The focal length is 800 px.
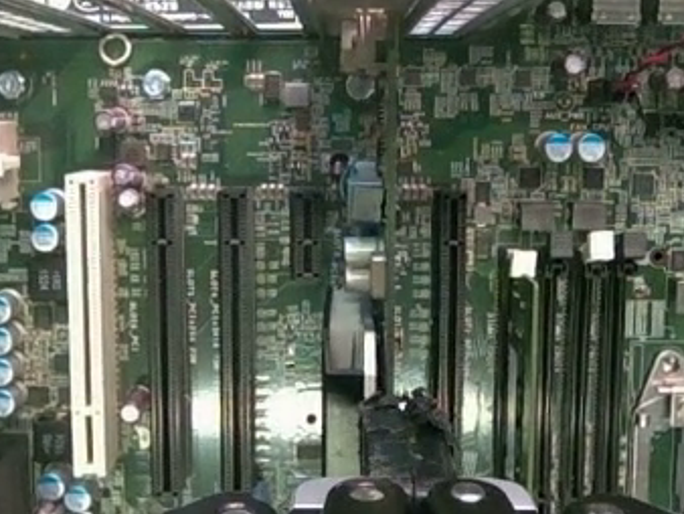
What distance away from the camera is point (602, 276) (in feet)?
0.759

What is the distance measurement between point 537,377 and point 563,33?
0.101 m

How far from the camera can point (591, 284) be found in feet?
0.758

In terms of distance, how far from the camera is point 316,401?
0.798 feet

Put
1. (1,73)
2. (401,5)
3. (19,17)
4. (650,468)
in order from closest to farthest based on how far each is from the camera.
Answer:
(401,5) → (19,17) → (1,73) → (650,468)

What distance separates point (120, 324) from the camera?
0.778ft

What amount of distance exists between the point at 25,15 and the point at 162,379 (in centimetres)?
11.1

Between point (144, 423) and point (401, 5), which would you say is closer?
point (401, 5)

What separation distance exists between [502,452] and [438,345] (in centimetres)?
3.8

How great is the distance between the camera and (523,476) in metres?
0.244

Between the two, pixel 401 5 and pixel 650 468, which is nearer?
pixel 401 5

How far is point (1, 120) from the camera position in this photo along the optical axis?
227 mm

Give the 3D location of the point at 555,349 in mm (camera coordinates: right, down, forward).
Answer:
(63, 27, 238)

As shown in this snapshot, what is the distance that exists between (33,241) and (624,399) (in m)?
0.179

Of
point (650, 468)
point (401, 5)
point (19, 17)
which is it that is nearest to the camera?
point (401, 5)

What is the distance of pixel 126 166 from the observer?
223 millimetres

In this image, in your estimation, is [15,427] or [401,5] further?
[15,427]

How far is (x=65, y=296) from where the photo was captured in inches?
9.22

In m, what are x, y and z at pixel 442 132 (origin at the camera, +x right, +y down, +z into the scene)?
(0.029, -0.036, 0.228)

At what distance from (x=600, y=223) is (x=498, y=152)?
35 mm

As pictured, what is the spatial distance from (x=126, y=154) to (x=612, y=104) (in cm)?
14.1

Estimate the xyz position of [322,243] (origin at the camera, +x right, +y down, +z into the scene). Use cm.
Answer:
(-0.5, -0.4, 23.3)

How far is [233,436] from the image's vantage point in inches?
9.59
